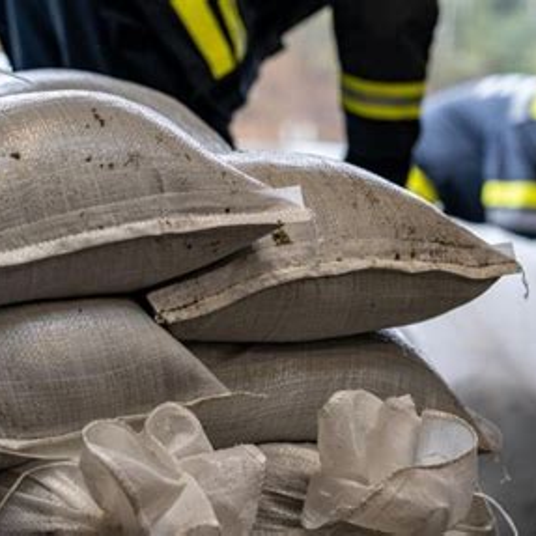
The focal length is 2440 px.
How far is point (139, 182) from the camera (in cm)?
266.0
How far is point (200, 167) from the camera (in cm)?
268.4
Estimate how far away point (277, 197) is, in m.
2.698
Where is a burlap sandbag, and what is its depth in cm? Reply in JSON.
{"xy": [333, 262], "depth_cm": 273.2}
